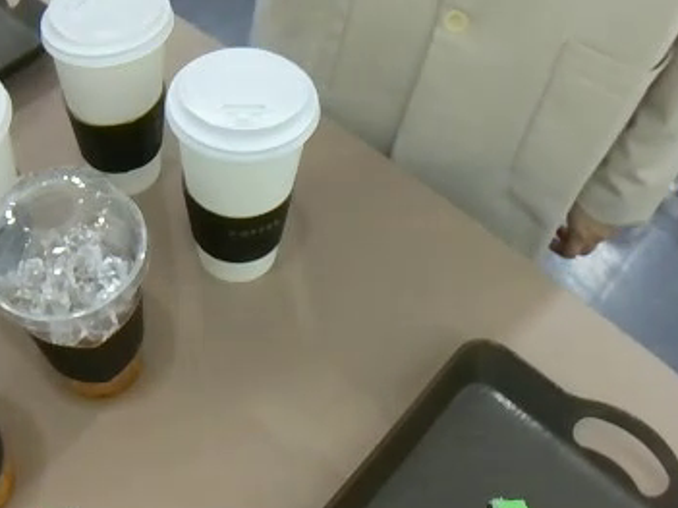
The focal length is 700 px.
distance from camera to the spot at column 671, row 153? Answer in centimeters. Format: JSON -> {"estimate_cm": 50.8}
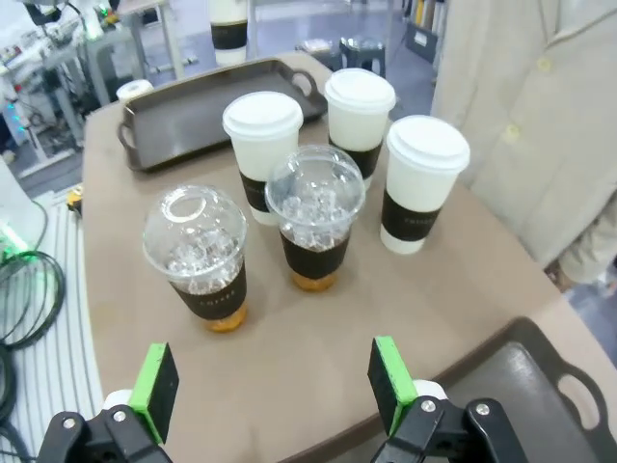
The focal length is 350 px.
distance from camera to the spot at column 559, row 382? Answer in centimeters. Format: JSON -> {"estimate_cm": 27.7}
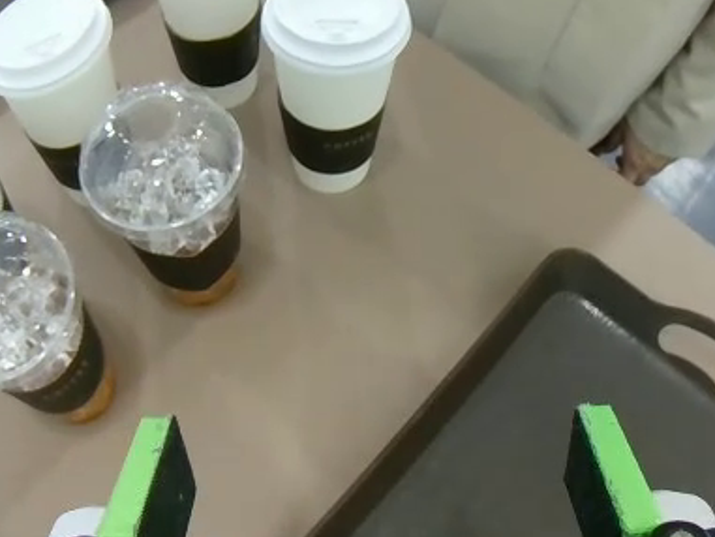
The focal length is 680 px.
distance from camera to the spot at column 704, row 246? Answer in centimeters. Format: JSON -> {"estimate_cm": 46.1}
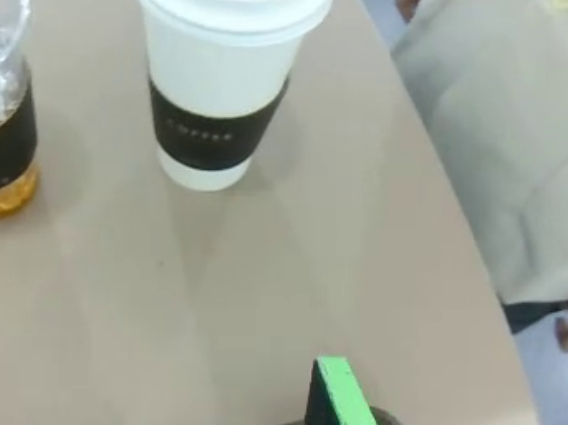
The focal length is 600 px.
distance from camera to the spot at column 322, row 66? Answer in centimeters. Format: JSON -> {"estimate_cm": 41.9}
